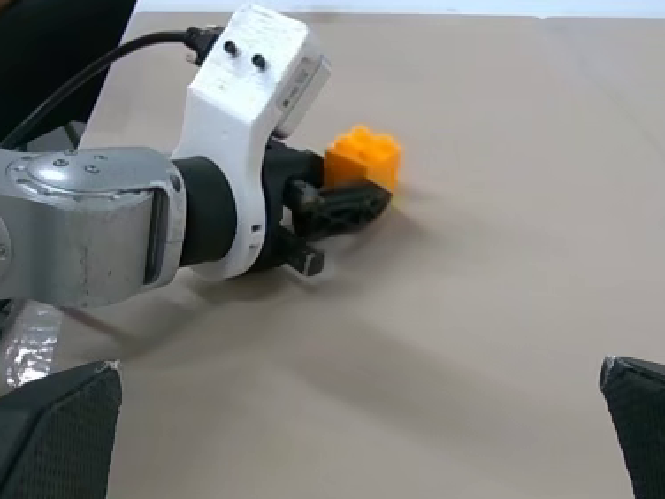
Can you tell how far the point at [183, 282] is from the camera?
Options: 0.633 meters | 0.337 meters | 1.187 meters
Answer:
0.337 meters
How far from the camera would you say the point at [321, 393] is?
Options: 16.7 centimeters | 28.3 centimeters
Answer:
28.3 centimeters
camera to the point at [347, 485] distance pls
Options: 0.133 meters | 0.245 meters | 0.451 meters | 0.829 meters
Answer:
0.245 meters
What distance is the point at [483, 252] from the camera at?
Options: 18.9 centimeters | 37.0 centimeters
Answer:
37.0 centimeters
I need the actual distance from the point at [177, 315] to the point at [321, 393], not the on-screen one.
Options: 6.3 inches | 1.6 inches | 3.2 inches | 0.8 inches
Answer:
3.2 inches
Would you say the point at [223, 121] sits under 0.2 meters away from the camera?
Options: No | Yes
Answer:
No
